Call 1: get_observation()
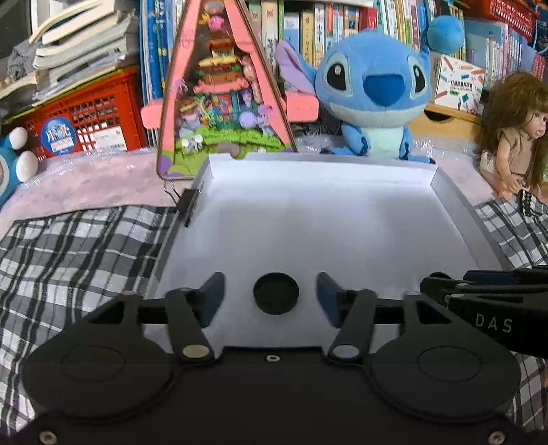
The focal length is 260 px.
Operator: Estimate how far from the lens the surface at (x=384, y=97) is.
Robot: Close to 236 mm.
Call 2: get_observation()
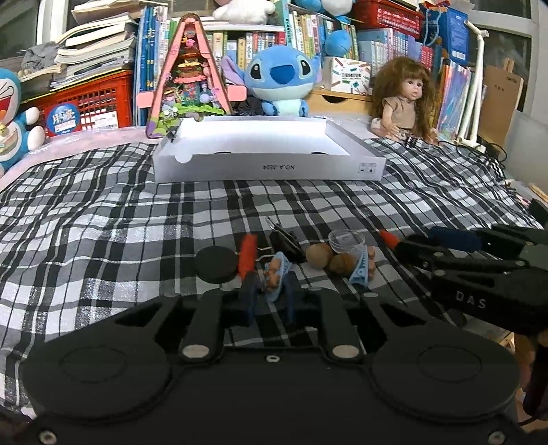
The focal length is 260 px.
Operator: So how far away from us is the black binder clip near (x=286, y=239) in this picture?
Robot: I'd estimate 203 mm.
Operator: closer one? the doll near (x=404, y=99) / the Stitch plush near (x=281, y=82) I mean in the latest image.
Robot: The Stitch plush is the nearer one.
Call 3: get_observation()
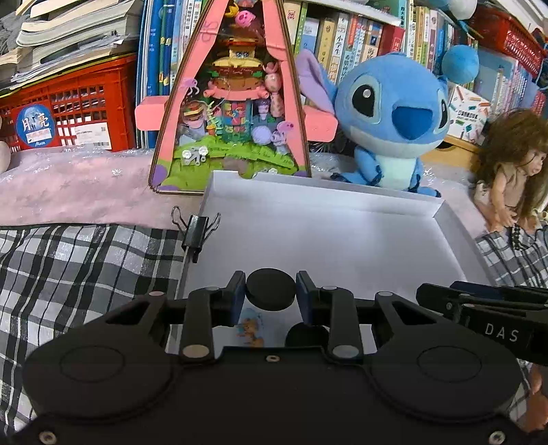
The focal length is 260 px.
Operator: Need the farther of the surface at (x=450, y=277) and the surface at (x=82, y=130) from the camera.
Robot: The surface at (x=82, y=130), by depth.
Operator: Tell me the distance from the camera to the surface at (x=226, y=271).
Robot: Roughly 198 mm.
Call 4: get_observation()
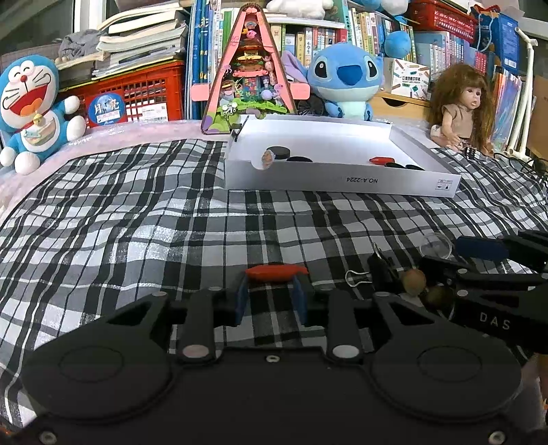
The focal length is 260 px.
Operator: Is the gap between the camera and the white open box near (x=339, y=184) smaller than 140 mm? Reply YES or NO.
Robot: NO.
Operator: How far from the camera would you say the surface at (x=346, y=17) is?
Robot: I'd say 451 mm.
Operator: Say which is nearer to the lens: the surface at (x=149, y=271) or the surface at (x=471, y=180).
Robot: The surface at (x=149, y=271) sits closer.
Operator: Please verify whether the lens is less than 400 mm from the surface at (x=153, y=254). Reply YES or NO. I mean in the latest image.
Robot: YES.
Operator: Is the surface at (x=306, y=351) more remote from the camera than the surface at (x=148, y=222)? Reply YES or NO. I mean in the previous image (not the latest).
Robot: NO.
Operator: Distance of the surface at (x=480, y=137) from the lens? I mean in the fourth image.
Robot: It's roughly 459 mm from the lens.
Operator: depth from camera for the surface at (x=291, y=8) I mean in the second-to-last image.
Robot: 255 mm or so.
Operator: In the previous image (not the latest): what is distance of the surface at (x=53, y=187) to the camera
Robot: 232 mm or so.
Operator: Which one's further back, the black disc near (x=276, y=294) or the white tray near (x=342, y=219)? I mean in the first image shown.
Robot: The white tray, I'd say.
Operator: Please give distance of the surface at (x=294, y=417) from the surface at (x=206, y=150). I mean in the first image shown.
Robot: Close to 294 mm.
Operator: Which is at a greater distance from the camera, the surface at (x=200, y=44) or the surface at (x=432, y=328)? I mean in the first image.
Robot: The farther one is the surface at (x=200, y=44).
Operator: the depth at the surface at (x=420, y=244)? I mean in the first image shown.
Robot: I'd say 222 mm.
